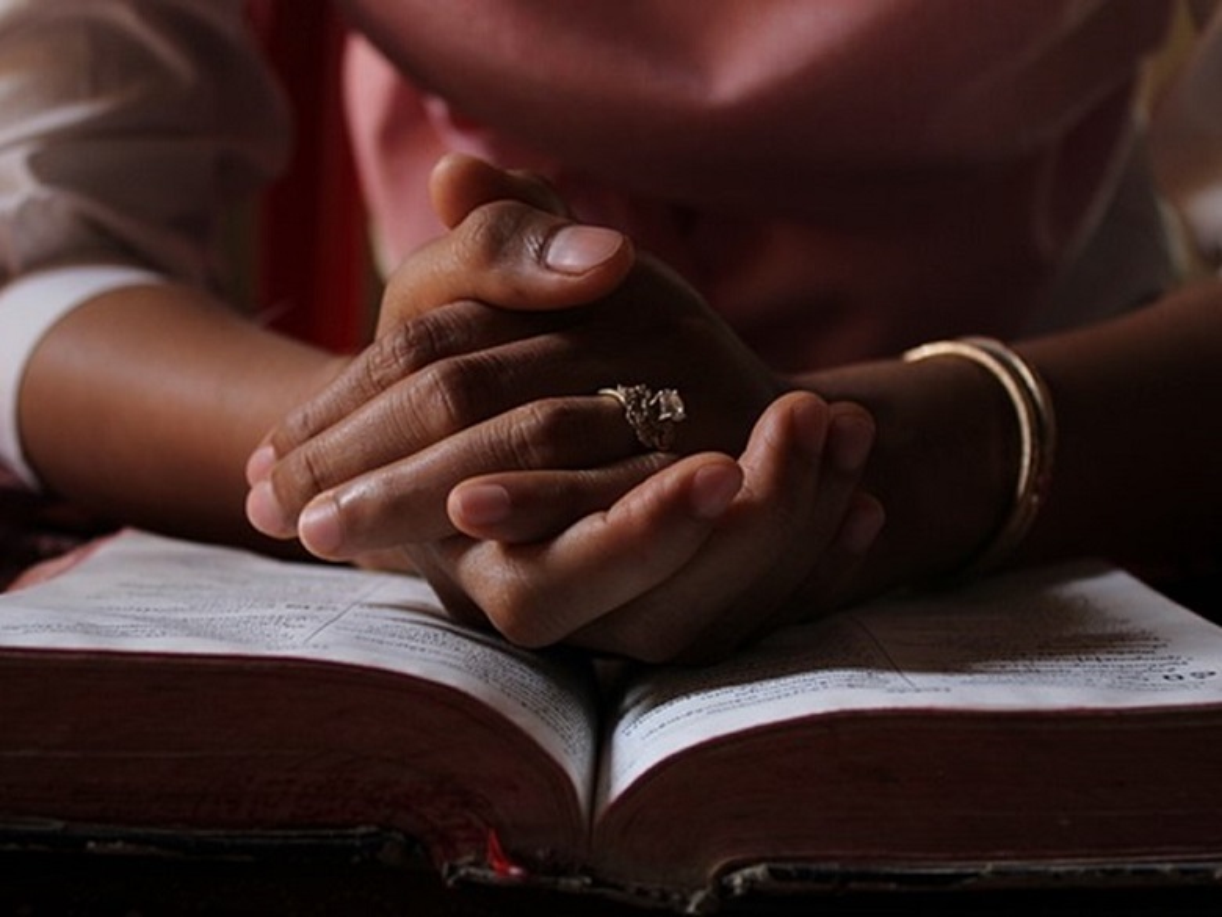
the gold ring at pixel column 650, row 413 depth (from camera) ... 67.9 cm
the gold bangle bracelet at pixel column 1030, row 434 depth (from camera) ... 75.4 cm
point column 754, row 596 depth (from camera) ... 66.4 cm
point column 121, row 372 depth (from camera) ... 85.5 cm
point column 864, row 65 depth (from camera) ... 89.9 cm
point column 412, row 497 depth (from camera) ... 65.6 cm
